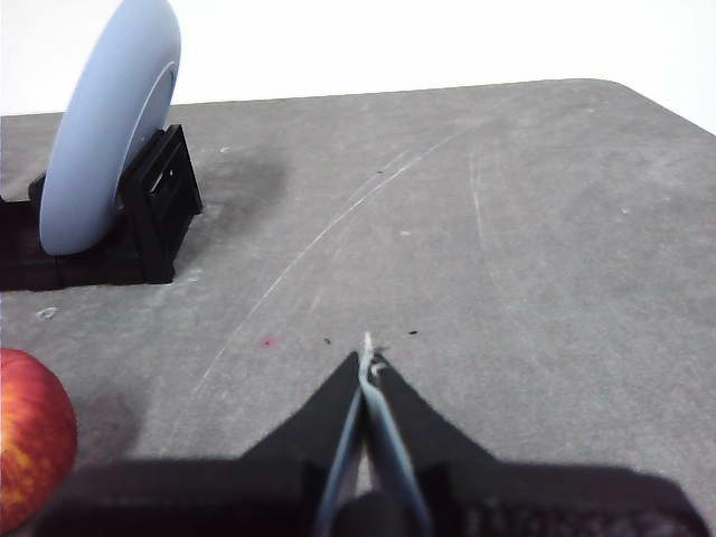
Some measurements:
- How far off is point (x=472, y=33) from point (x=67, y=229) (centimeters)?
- roughly 59.4cm
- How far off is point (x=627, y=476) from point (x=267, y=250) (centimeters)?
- roughly 35.6cm
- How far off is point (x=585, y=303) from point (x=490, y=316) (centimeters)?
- roughly 6.3cm
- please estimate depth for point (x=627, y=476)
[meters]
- roughly 0.057m
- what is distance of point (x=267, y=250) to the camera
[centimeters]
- roughly 39.5cm
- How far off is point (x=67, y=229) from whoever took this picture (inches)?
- roughly 12.2in
